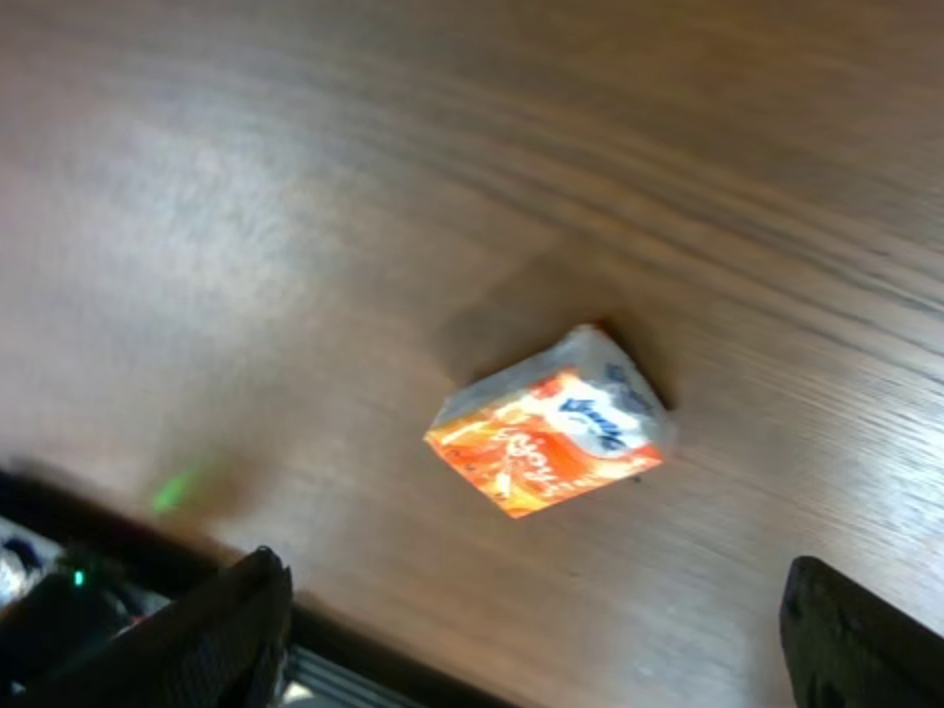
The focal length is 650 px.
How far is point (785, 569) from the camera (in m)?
0.258
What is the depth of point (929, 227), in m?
0.172
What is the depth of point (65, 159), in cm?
26.2
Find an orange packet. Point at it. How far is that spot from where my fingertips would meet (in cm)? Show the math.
Where the fingertips would meet: pixel (530, 588), depth ~ 9.5 cm
Orange packet: pixel (559, 429), depth ~ 21.4 cm
Forward = object depth - fingertip depth = 21.4 - 9.5 = 11.9 cm
Right of the fingertips ~ 0.9 cm
Down from the fingertips ~ -0.9 cm
Distance = sqrt(forward**2 + right**2 + down**2) = sqrt(11.9**2 + 0.9**2 + (-0.9)**2) = 12.0 cm
